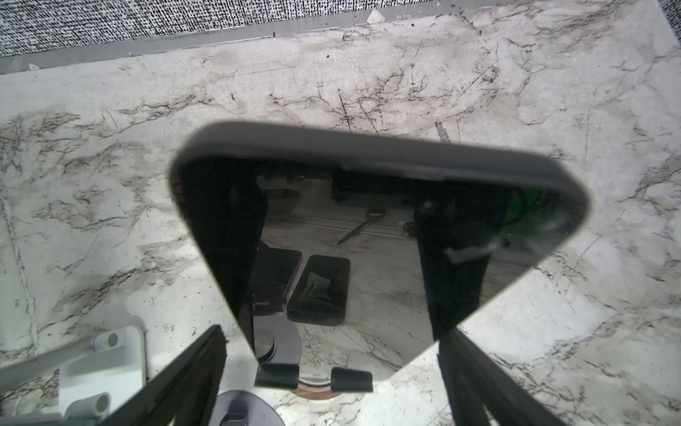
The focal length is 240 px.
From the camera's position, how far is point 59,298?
218mm

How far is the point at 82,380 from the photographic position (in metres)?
0.198

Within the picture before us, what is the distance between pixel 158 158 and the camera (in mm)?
247

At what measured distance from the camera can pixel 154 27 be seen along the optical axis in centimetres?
28.2

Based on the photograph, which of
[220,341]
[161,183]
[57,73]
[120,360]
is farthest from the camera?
[57,73]

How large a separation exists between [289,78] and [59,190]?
25.9cm

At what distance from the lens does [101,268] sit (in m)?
0.224

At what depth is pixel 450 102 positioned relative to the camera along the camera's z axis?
0.257 meters

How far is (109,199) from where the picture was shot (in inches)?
9.38

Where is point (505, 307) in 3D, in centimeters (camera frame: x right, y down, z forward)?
(15.5, 8.4, 21.2)

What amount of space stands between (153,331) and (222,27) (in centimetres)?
31.9

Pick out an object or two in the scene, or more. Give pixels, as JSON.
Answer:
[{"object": "dark-screened phone", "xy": [350, 229]}, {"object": "phone stand", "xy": [352, 380]}]

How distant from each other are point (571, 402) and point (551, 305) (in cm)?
7.0

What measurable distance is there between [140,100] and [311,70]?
19.2 cm

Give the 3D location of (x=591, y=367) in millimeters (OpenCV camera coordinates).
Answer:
(220, 127, 201)

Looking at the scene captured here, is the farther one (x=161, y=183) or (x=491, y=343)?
(x=161, y=183)

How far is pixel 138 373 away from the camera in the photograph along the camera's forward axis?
0.645ft

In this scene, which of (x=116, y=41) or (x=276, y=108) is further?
(x=116, y=41)
